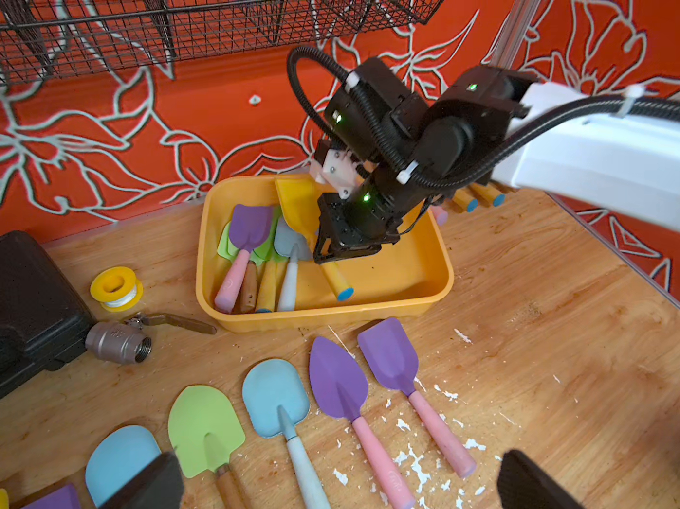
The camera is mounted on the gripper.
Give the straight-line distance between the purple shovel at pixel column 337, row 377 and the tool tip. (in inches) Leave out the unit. 13.8
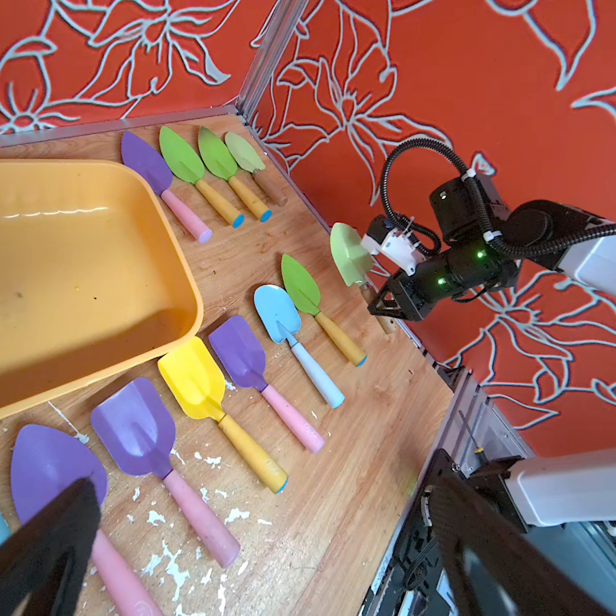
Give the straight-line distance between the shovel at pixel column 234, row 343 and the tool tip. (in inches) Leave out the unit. 15.2
